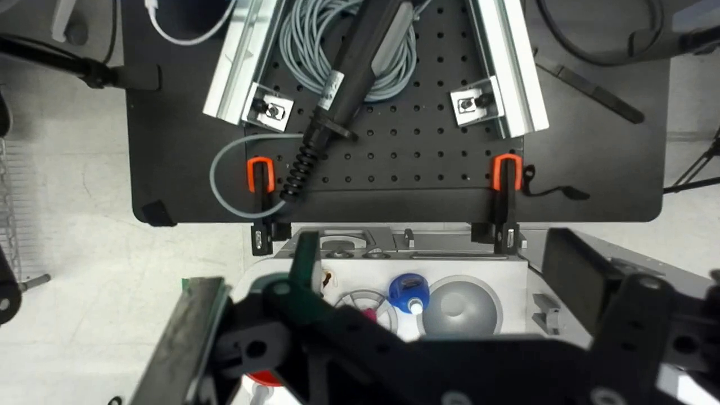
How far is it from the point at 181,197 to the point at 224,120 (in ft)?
0.34

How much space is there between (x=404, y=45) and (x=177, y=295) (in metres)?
1.18

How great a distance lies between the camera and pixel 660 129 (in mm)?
464

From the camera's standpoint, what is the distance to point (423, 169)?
47.0cm

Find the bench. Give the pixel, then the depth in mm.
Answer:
[372,206], 478 mm

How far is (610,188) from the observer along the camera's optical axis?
472mm

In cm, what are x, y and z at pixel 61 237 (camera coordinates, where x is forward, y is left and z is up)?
(130.9, 95.1, -10.4)

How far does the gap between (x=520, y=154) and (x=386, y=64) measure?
183 mm

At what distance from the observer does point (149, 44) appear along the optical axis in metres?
0.47

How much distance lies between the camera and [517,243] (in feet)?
1.51

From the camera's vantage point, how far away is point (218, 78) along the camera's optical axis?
433 millimetres

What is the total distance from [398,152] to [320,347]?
391 mm

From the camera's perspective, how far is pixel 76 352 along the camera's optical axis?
1358 mm

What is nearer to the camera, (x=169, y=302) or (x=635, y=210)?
(x=635, y=210)

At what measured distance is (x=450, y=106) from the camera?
1.514 feet

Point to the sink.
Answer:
[462, 309]

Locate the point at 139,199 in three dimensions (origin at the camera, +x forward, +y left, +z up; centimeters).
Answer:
(49.2, 26.4, 0.6)

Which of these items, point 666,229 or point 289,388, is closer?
point 289,388

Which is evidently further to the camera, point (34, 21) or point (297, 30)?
point (34, 21)
